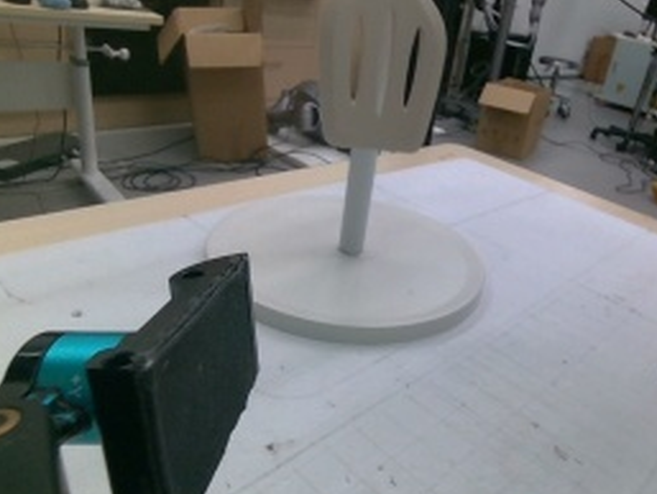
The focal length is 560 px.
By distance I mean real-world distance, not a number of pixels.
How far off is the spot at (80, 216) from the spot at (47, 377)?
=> 0.42 m
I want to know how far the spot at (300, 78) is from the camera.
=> 3.03 m
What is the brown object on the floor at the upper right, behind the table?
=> An open cardboard box
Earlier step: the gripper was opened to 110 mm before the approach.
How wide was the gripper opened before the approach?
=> The gripper was opened to 110 mm.
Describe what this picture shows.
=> A pale slotted piece on a post with a round base stands on a white-covered table in a cluttered room, with a black and teal gripper part at the lower left.
